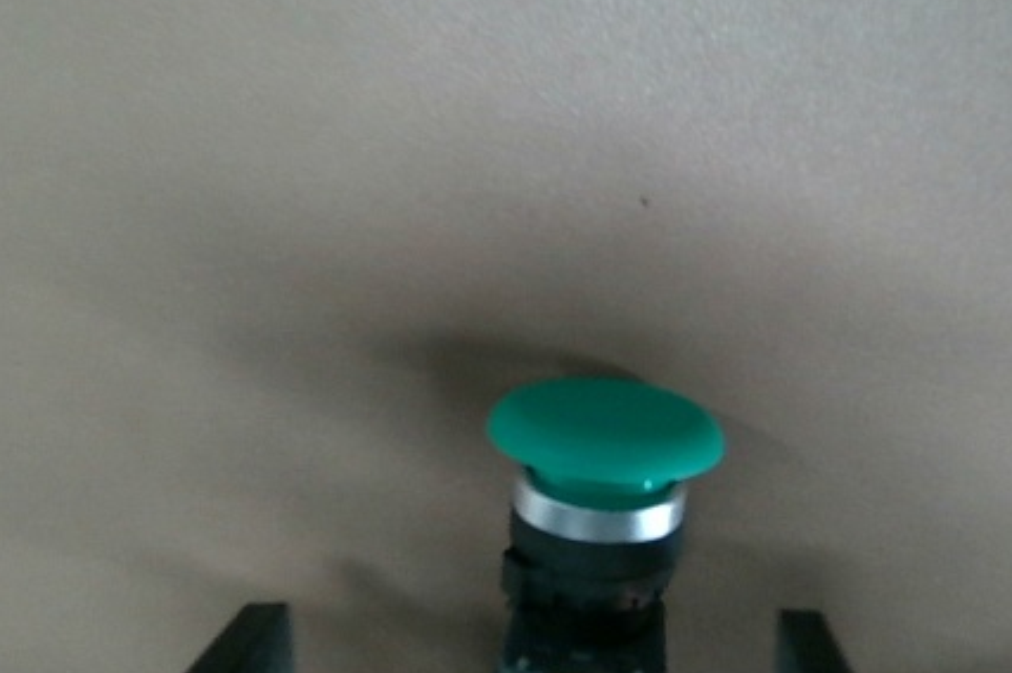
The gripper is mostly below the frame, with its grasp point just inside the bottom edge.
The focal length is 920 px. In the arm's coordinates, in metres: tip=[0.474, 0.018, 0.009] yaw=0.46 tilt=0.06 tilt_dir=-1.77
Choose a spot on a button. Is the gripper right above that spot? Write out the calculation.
Button: at (603, 565)
Spot straight below the gripper: (542, 640)
Error right in the image ≈ 0.012 m
Error up in the image ≈ 0.025 m
Image right, in the arm's axes = (cos(yaw), sin(yaw)) = (cos(0.46), sin(0.46)) = (0.896, 0.444)
Image up, in the arm's axes = (-sin(yaw), cos(yaw)) = (-0.444, 0.896)
Move = error right · image right + error up · image up = 0.012 · (0.896, 0.444) + 0.025 · (-0.444, 0.896) = (0.000, 0.028) m
Goal = tip + move = (0.474, 0.018) + (0.000, 0.028) = (0.474, 0.046) m
Distance to move = √(0.000² + 0.028²) = 0.028 m
Lined up (within 0.02 m)? 0.028 ≥ 0.02, so no
